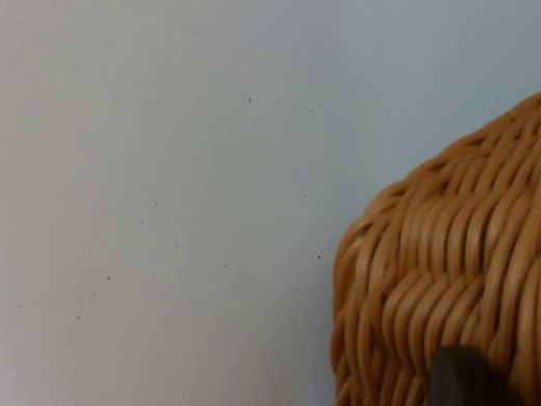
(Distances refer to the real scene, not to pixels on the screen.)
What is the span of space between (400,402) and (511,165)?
0.060 metres

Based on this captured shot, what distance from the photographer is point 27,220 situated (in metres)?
0.234

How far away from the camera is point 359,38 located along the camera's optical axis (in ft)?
1.194

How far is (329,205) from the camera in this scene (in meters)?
0.352

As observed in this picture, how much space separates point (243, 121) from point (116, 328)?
0.110 m

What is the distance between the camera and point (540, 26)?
524mm

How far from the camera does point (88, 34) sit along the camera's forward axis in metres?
0.246

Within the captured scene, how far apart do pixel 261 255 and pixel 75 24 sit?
13.6 centimetres

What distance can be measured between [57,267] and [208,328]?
8.1cm

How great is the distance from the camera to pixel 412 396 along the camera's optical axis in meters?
0.138

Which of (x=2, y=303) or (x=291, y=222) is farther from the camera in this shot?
(x=291, y=222)

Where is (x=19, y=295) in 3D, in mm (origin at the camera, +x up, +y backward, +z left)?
(-34, -234, 91)

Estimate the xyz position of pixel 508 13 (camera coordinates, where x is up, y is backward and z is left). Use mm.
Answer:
(143, -487, -179)

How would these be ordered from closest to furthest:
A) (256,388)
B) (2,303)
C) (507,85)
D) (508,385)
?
(508,385)
(2,303)
(256,388)
(507,85)

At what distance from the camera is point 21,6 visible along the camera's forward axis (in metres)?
0.228

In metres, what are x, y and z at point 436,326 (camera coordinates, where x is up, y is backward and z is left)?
(-0.025, -0.131, -0.034)

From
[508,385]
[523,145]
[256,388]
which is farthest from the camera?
[256,388]

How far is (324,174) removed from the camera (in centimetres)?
34.8

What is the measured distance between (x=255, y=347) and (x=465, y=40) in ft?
0.873

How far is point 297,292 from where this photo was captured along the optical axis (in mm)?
337

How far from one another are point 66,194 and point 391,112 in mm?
218

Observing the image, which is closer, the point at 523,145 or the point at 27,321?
the point at 523,145

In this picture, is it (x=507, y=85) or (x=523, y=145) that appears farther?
(x=507, y=85)
